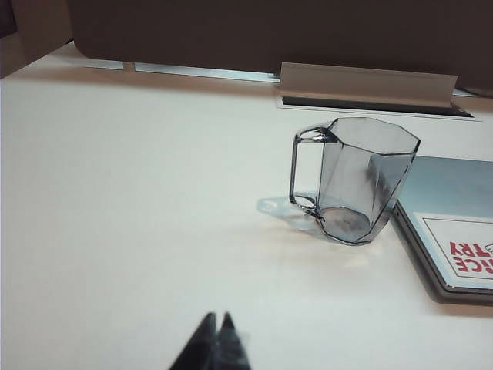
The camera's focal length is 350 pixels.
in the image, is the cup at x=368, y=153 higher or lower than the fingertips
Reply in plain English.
The cup at x=368, y=153 is higher in the image.
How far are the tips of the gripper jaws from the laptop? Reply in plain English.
Distance from the claw tips to the laptop is estimated at 34.0 cm.
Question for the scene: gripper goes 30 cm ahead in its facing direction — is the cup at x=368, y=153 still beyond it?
no
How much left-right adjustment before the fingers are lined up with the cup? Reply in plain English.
The lateral offset of the cup from the gripper fingertips is 9.8 cm to the right.
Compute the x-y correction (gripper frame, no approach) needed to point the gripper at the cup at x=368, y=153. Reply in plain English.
The sideways and vertical offset from the gripper's axis to the cup at x=368, y=153 is 9.8 cm to the right and 3.2 cm down.
